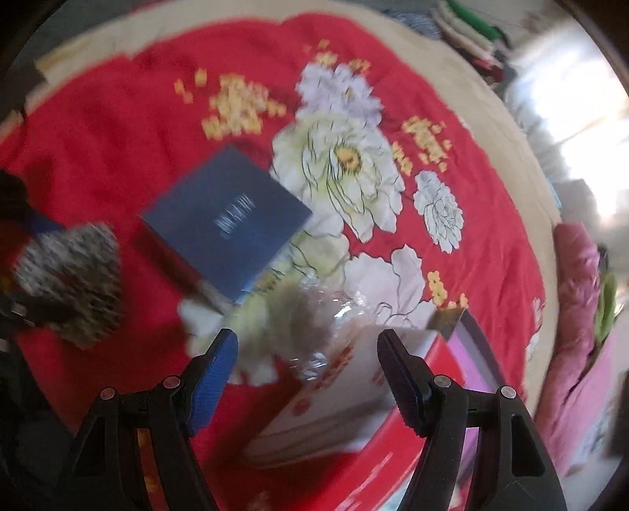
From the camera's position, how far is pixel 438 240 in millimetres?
267

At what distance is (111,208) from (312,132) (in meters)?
0.206

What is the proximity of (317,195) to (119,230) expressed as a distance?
0.173 m

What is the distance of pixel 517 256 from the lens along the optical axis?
34.6cm

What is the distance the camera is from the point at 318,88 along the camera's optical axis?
261 mm

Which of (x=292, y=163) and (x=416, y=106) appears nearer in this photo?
(x=292, y=163)

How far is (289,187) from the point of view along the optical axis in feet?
0.661

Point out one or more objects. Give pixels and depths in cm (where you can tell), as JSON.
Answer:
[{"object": "navy box", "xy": [232, 219], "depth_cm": 12.4}, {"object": "window", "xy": [581, 130]}]

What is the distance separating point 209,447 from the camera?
13.3 centimetres

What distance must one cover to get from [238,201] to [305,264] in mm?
85

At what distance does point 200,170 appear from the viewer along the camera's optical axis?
0.403ft

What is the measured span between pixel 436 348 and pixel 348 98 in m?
0.320

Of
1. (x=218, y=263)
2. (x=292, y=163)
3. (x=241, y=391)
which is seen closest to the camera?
(x=218, y=263)

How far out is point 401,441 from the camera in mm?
103

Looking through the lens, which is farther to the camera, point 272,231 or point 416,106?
point 416,106

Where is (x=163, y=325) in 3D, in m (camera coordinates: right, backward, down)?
(-0.107, -0.150, 0.041)

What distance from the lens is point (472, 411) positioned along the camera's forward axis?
0.060 metres

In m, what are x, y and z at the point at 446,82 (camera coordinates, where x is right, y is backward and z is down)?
(0.406, -0.472, -0.553)
